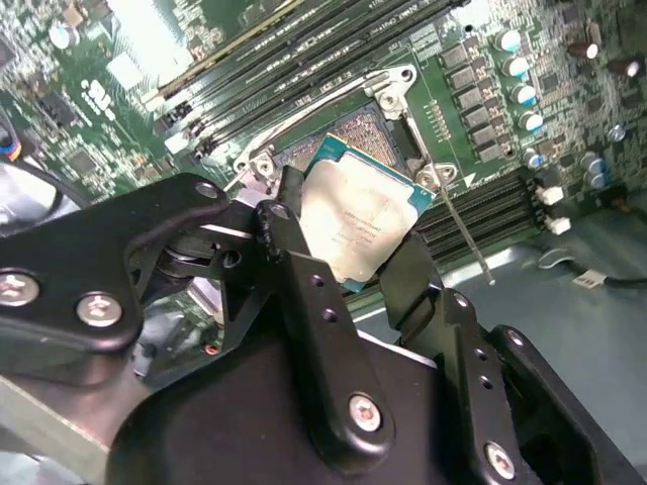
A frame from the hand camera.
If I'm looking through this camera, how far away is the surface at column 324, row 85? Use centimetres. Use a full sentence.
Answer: The distance from the camera to the surface at column 324, row 85 comes out to 19.1 centimetres.
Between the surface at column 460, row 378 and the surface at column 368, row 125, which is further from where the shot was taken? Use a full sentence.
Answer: Of the surface at column 368, row 125 and the surface at column 460, row 378, the one farther from the camera is the surface at column 368, row 125.
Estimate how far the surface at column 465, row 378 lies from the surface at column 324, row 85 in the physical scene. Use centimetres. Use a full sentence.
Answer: Measured in 3D, the distance from the surface at column 324, row 85 to the surface at column 465, row 378 is 15.2 centimetres.
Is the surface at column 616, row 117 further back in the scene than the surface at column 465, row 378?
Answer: Yes.
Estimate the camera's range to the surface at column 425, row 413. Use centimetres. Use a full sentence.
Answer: The surface at column 425, row 413 has a depth from the camera of 7.8 centimetres.
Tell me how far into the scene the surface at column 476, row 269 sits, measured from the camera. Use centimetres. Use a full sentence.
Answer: Looking through the camera, the surface at column 476, row 269 is about 24.5 centimetres away.
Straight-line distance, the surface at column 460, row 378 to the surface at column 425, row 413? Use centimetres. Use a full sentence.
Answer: The actual distance between the surface at column 460, row 378 and the surface at column 425, row 413 is close to 1.2 centimetres.
